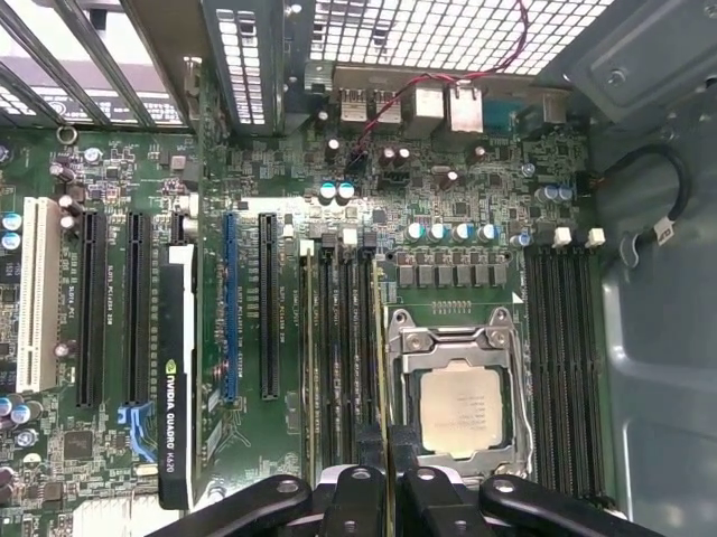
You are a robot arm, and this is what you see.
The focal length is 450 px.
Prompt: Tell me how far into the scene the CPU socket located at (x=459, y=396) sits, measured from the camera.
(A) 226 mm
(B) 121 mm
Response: A

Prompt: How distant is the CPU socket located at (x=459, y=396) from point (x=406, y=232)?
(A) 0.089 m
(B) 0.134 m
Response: A

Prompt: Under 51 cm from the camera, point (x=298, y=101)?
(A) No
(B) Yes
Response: B

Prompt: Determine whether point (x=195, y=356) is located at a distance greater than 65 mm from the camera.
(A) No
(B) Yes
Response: B

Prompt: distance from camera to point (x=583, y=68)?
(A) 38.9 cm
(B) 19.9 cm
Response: B

